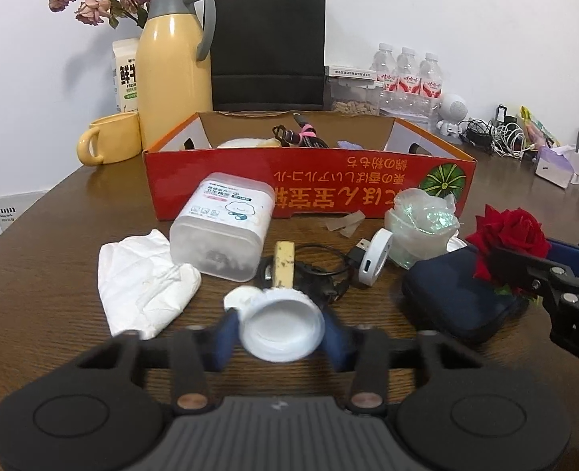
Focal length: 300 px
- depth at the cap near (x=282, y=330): 139 mm.
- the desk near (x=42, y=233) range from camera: 255 mm.
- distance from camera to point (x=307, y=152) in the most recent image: 244 mm.
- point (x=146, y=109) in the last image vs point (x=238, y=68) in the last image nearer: Point (x=146, y=109) in the last image.
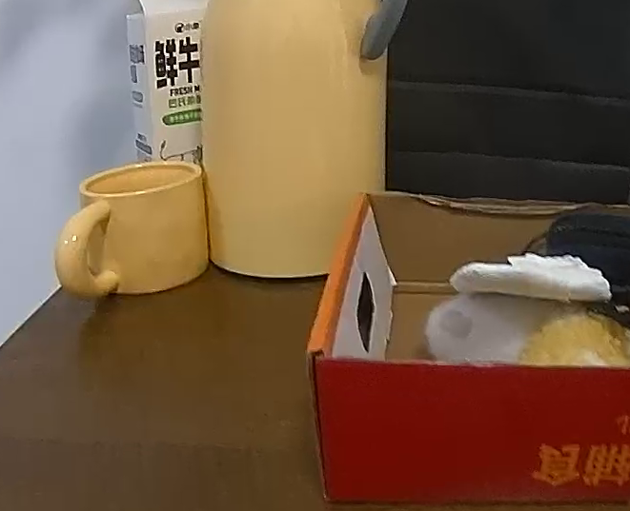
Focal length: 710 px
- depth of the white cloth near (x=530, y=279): 311 mm.
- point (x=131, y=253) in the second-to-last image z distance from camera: 210 mm.
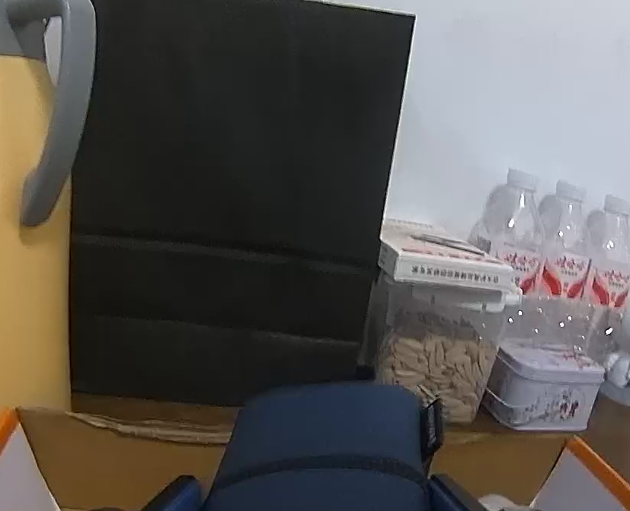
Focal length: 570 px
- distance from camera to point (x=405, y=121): 542 mm.
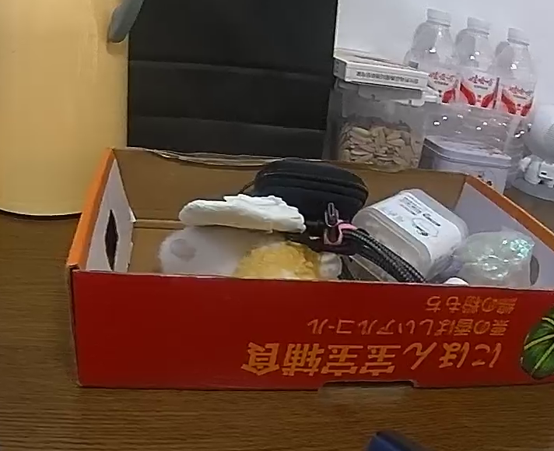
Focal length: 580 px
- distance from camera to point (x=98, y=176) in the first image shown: 397 mm.
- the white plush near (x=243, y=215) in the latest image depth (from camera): 337 mm.
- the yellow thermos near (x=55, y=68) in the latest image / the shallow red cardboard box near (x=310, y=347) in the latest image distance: 321 mm.
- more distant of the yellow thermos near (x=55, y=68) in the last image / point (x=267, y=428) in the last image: The yellow thermos near (x=55, y=68) in the last image.
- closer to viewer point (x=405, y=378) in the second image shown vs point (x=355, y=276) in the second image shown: Point (x=405, y=378) in the second image shown.
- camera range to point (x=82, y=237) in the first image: 249 mm.
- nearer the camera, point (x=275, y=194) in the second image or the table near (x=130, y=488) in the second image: The table near (x=130, y=488) in the second image.
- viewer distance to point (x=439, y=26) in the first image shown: 567 mm.
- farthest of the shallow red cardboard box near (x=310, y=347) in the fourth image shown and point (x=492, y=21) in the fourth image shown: Point (x=492, y=21) in the fourth image shown.
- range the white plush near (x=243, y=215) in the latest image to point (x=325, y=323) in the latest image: 85 mm.
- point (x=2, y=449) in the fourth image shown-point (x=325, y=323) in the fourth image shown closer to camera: Point (x=2, y=449) in the fourth image shown.
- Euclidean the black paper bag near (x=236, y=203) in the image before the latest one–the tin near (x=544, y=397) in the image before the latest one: 314 mm.
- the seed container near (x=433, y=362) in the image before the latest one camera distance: 453 mm.
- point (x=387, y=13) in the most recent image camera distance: 734 mm.
